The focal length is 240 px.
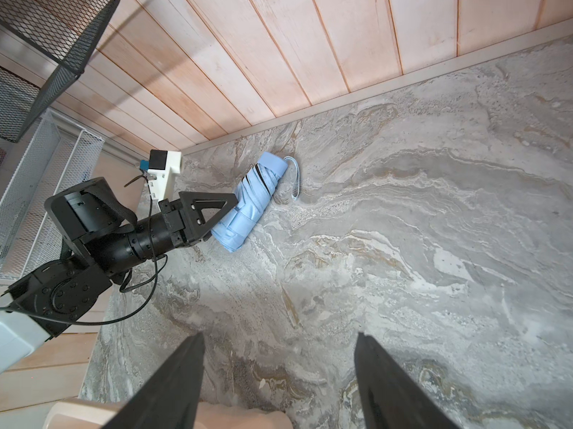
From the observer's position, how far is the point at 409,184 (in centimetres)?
28.5

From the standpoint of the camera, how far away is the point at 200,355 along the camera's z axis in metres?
0.09

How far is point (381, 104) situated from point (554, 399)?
31.8 cm

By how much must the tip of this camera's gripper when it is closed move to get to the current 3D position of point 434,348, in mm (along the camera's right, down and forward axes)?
(140, 67, 133)

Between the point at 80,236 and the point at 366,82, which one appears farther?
the point at 366,82

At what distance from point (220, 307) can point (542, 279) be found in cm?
37.8

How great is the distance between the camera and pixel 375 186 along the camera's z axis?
30.6 cm

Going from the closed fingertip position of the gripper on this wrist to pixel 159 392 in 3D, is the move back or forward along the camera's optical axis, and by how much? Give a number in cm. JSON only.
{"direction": "back", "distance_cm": 3.2}

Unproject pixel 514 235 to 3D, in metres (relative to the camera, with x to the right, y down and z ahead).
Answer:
(0.207, 0.018, 0.223)

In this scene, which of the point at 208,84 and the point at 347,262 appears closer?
the point at 347,262

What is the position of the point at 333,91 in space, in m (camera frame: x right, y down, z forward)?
(0.078, -0.193, 0.402)

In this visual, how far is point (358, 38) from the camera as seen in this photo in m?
0.32

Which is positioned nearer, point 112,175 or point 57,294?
point 57,294

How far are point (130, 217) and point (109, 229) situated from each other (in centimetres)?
3.1

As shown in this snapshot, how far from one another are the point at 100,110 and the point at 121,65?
17.8cm

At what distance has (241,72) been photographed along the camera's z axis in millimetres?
405

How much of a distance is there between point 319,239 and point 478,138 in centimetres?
20.4

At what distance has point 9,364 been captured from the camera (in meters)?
0.23

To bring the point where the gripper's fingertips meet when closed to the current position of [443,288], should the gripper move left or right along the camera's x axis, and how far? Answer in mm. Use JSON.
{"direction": "right", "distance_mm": 155}

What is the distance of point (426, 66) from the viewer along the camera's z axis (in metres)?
0.33

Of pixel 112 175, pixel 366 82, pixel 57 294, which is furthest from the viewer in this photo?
pixel 112 175

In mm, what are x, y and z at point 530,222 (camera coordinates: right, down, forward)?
(218, 7, 219)

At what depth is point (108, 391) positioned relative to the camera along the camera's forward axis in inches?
18.80

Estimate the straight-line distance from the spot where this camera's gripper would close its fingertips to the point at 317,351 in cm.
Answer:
21.7

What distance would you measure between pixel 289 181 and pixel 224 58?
0.22m

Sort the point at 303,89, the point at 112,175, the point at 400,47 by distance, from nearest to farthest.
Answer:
the point at 400,47
the point at 303,89
the point at 112,175

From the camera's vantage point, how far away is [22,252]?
0.49m
